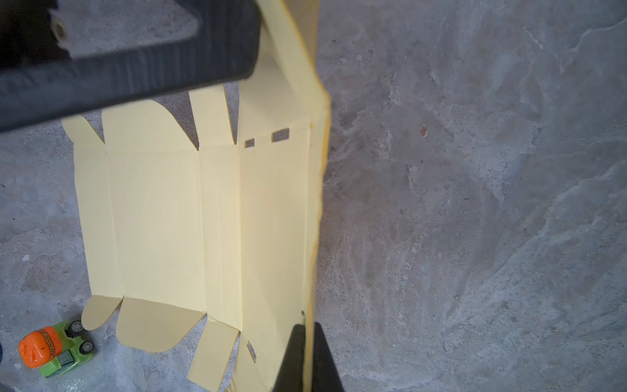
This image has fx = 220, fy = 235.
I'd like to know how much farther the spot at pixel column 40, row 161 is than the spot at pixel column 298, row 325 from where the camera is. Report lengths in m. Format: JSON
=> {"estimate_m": 0.160}
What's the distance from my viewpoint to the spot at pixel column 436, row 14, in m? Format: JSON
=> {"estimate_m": 0.216}
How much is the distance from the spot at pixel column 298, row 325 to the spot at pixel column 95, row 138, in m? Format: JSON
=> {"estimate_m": 0.243}
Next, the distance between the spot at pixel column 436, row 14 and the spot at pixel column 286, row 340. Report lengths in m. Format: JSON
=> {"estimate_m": 0.296}
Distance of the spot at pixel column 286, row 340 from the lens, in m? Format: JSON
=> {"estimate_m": 0.105}
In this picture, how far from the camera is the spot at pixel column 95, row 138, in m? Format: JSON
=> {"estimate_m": 0.202}
